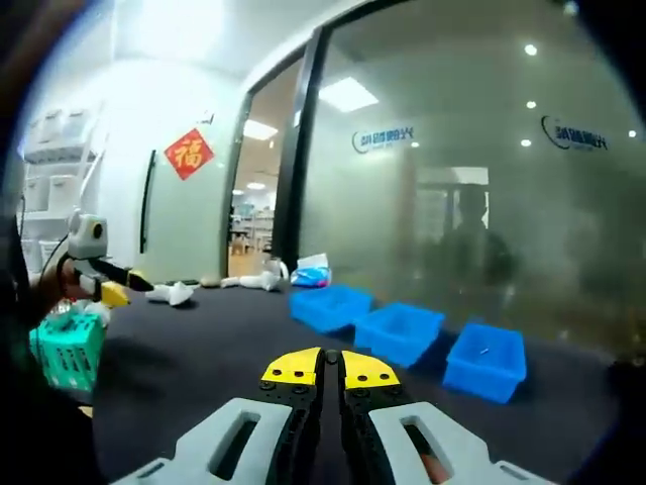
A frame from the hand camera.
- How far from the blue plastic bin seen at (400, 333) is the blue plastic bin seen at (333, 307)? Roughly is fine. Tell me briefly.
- Around 19 centimeters, point to point.
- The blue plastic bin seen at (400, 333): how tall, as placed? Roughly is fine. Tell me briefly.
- It stands 5 centimeters high.
